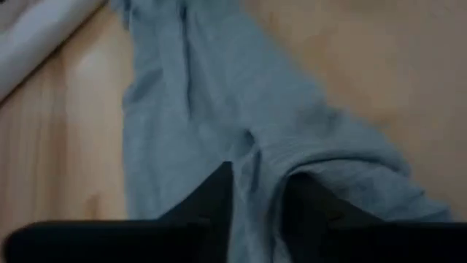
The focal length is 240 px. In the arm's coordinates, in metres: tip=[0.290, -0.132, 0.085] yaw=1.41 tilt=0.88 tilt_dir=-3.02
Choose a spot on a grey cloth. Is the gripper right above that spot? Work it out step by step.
Grey cloth: at (222, 103)
Where the gripper would land: (285, 209)
Gap right in the picture ≈ -0.047 m
Gap up in the picture ≈ 0.097 m
Picture right, in the arm's axes = (cos(yaw), sin(yaw)) = (cos(1.41), sin(1.41)) = (0.160, 0.987)
Picture up, in the arm's axes = (-sin(yaw), cos(yaw)) = (-0.987, 0.160)
Move = gap right × picture right + gap up × picture up = -0.047 × (0.160, 0.987) + 0.097 × (-0.987, 0.160) = (-0.103, -0.031) m
New position = tip + move = (0.290, -0.132) + (-0.103, -0.031) = (0.187, -0.163) m
Length of the move = √((-0.103)² + (-0.031)²) = 0.108 m
Lined up (within 0.02 m)? 0.108 ≥ 0.02, so no
